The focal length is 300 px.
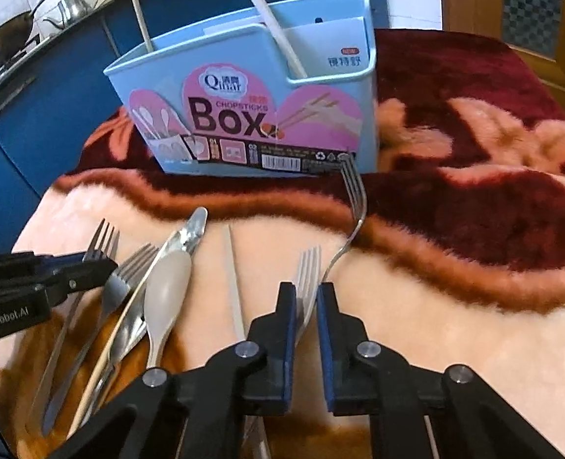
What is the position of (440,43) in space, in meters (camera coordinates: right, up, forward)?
(0.201, 0.240, 0.296)

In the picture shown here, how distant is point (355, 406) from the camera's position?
0.066 meters

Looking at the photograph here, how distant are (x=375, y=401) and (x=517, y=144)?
0.219 m

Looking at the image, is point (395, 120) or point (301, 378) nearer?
point (301, 378)

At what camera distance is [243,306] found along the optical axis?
0.497ft

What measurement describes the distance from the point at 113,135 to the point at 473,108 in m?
0.409

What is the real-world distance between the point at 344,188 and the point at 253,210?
2.32 inches

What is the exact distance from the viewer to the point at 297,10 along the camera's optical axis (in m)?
0.161

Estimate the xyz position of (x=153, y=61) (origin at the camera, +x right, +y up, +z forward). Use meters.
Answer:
(-0.082, 0.102, 0.153)

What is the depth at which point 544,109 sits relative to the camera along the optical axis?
0.581 ft

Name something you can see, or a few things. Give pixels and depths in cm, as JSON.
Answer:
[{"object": "box", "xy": [165, 80], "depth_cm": 16.4}]

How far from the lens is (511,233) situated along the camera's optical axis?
0.425 feet

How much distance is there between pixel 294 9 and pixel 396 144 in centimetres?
12.6

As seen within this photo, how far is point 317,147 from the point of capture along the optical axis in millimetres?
181

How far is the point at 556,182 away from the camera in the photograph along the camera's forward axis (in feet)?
0.438

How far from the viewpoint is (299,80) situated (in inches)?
5.76

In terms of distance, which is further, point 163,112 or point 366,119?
point 163,112
